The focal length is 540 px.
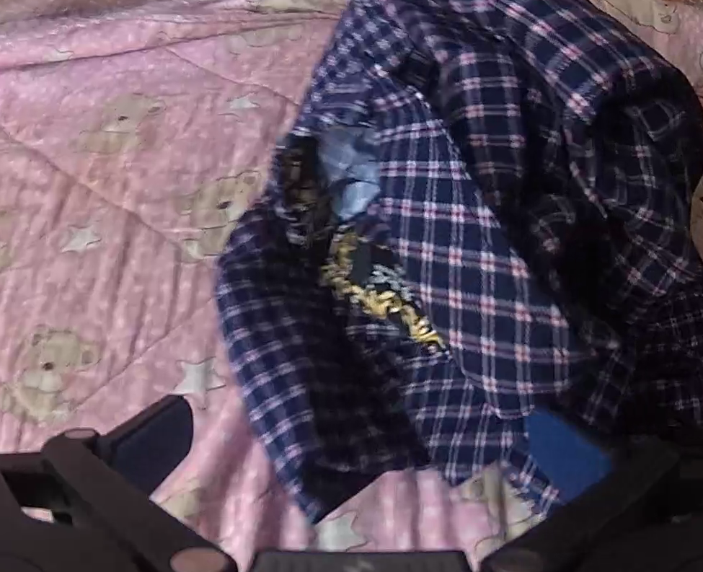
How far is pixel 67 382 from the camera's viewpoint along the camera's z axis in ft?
0.738

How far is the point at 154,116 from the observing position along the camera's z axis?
0.312 metres

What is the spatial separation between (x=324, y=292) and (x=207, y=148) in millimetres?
134

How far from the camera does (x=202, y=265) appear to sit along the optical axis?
0.255 meters

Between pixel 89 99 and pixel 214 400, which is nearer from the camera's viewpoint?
pixel 214 400

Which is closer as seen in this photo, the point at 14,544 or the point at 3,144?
the point at 14,544

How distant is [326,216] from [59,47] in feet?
0.951

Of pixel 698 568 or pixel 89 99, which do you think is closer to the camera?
pixel 698 568

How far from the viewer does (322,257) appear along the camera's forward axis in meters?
0.224

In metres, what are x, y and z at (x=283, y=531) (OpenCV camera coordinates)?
(-0.028, 0.099, 0.200)

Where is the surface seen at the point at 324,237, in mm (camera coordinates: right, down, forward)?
(-12, -20, 225)

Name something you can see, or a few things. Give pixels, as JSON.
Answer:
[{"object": "crumpled navy plaid shirt", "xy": [502, 223]}]

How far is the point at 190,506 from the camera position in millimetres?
203

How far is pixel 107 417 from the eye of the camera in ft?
0.714

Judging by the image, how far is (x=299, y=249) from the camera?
0.227m

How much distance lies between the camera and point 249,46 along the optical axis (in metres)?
0.344

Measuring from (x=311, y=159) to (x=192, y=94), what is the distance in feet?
0.461

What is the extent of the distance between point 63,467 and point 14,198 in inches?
10.55
